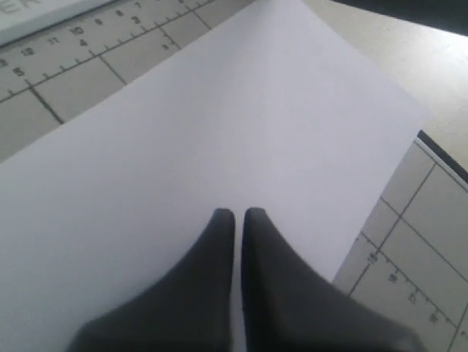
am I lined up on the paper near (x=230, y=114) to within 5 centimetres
yes

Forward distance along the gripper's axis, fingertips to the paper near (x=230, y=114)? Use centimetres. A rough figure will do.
6

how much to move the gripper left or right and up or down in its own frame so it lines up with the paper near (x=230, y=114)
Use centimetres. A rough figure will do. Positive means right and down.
-1, -3

